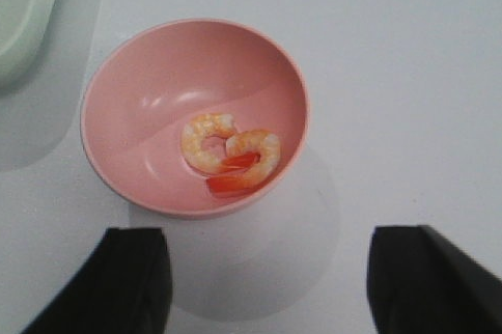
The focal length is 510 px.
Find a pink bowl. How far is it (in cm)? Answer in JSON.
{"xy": [185, 68], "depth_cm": 35.0}
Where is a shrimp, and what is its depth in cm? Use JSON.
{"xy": [258, 141], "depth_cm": 33.6}
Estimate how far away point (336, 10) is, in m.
0.419
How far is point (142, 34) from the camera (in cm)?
32.8
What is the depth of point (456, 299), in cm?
8.8
